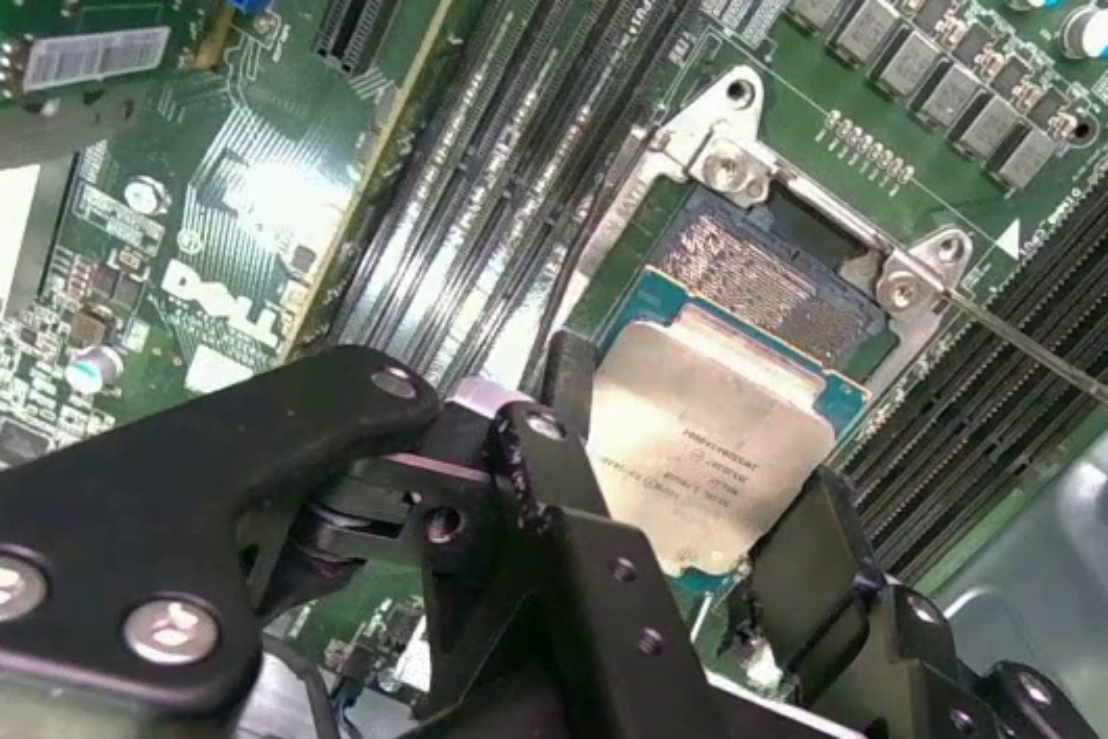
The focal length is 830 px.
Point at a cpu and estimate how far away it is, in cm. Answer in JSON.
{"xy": [706, 456], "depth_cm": 14.4}
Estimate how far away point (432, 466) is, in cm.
10.3
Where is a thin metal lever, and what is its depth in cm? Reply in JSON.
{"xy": [1056, 366], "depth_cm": 18.3}
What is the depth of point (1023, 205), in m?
0.17
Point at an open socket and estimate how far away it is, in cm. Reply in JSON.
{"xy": [775, 272], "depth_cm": 17.8}
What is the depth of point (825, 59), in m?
0.16
